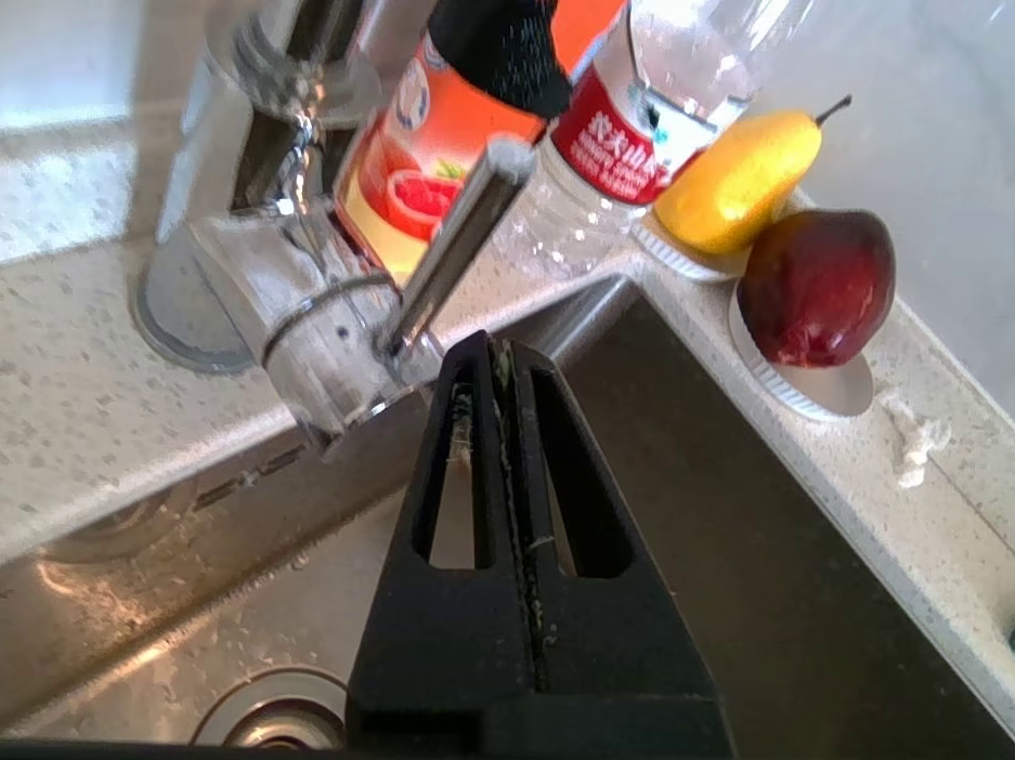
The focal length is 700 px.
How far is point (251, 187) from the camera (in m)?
0.181
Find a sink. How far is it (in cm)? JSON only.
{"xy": [712, 562], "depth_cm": 43.3}
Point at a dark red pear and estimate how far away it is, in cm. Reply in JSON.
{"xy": [815, 287], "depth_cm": 36.0}
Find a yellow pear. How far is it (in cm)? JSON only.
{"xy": [738, 180], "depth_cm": 37.6}
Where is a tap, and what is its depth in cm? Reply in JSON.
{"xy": [310, 313], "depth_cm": 17.9}
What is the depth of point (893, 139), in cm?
39.0
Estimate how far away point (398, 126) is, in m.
0.252
